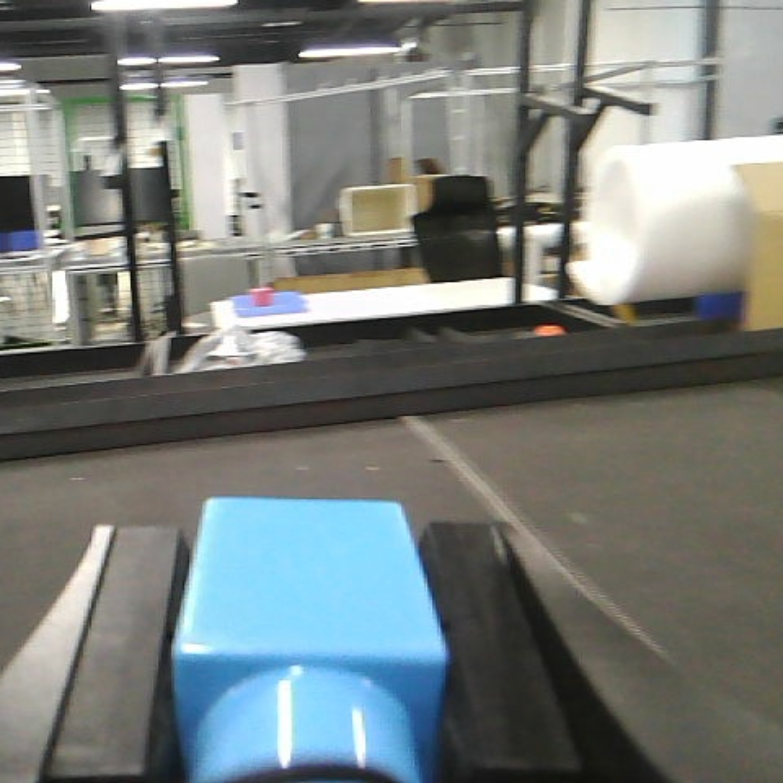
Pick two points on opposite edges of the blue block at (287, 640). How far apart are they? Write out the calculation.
Real size ≈ 2.7 cm
Edges: (175, 640), (442, 640)
Size in the image = 442 - 175 = 267 px
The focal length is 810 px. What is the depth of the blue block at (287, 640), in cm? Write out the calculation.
Distance from the camera = focal length × real size / size in the image = 810 × 2.7 / 267 = 8.2 cm
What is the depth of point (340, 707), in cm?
7.7
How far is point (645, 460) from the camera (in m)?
0.992
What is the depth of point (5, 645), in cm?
68.7
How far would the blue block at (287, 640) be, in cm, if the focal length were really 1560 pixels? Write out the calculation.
Distance from the camera = focal length × real size / size in the image = 1560 × 2.7 / 267 = 15.8 cm
